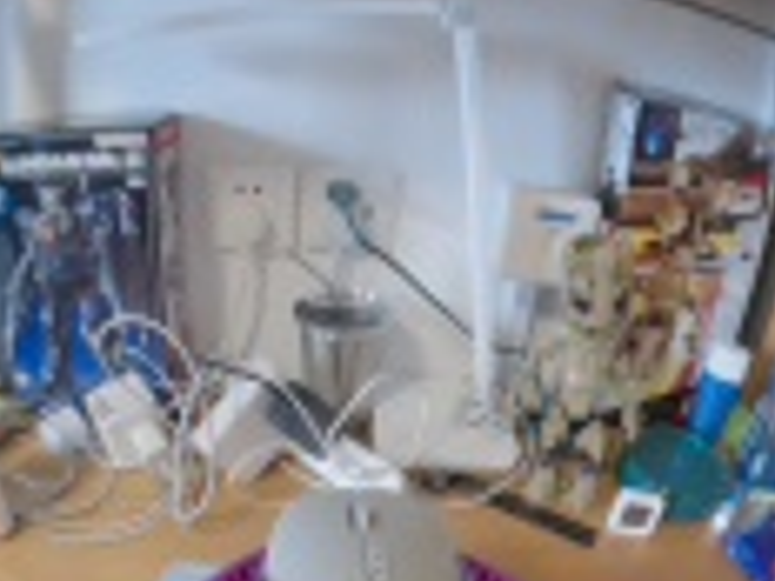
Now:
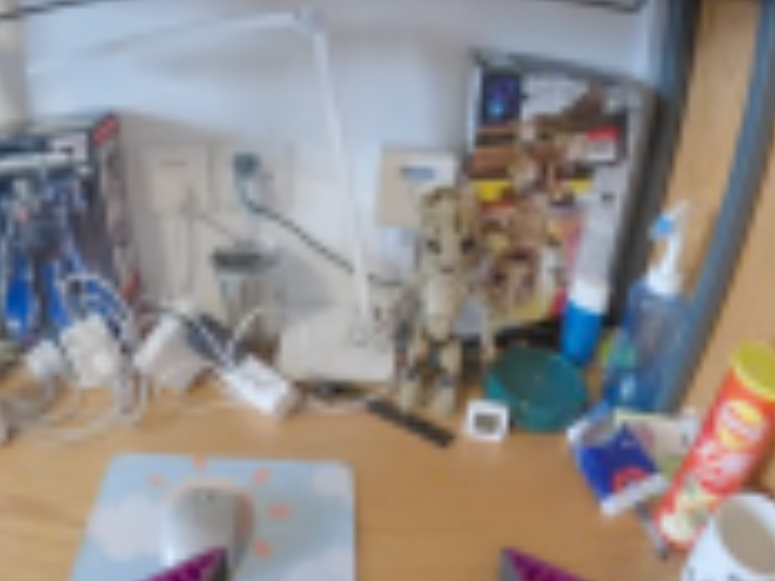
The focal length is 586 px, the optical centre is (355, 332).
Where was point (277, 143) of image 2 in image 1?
[382, 172]
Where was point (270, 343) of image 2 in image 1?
[363, 423]
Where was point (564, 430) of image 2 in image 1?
[708, 518]
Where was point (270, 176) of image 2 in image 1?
[370, 213]
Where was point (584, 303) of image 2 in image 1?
[722, 373]
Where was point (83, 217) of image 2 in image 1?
[129, 242]
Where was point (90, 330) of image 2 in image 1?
[128, 392]
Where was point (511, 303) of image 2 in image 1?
[640, 376]
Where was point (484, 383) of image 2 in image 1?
[621, 469]
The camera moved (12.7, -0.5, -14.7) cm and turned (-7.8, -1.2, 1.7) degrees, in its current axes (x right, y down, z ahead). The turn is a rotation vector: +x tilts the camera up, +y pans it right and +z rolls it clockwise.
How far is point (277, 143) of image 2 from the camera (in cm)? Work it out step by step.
In image 1: (382, 172)
Lens distortion: too large to triangulate
Depth by eye ≈ 68.2 cm
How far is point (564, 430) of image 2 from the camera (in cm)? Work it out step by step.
In image 1: (708, 518)
Lens distortion: too large to triangulate
Depth by eye ≈ 65.5 cm
